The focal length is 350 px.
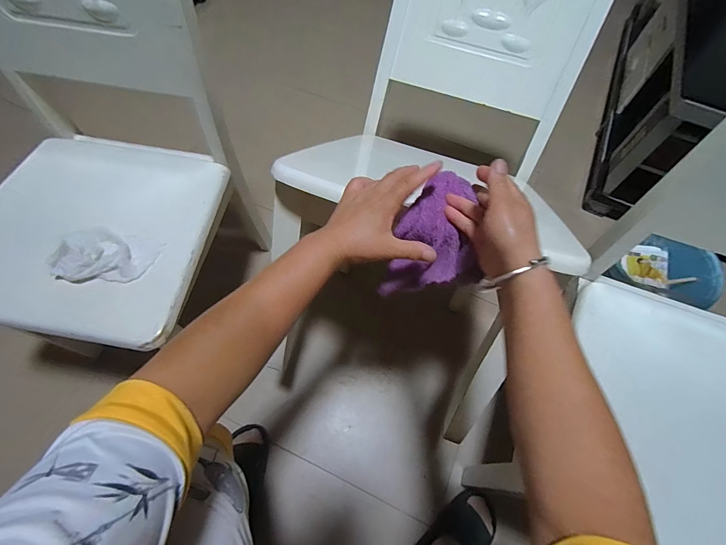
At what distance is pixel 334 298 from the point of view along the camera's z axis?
3.294 ft

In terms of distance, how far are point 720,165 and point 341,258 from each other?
0.51 m

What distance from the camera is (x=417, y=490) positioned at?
31.78 inches

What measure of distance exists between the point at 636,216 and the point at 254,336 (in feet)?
1.91

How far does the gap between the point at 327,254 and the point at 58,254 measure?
1.657ft

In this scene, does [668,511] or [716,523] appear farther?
[668,511]

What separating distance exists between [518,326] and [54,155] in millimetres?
902

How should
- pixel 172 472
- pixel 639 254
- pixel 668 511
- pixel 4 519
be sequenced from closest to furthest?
pixel 4 519 < pixel 172 472 < pixel 668 511 < pixel 639 254

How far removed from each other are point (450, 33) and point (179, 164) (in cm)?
60.9

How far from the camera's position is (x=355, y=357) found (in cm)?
94.5

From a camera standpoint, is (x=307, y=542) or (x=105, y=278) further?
(x=307, y=542)

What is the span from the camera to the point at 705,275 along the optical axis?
0.81 metres

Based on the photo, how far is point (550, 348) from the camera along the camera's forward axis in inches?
11.54

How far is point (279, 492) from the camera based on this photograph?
789 mm

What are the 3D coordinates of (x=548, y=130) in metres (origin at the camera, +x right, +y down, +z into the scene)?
(0.377, -0.289, 0.701)

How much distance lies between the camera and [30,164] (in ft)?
2.27

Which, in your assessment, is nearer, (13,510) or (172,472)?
(13,510)

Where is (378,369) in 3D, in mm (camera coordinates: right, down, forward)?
(42, 264, 937)

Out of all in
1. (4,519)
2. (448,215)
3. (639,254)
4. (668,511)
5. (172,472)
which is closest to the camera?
(4,519)

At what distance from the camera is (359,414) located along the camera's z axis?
885 millimetres

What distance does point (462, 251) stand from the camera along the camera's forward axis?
1.370ft

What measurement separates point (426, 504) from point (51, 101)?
1.17m

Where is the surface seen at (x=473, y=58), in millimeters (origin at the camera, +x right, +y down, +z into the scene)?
(225, -437, 706)
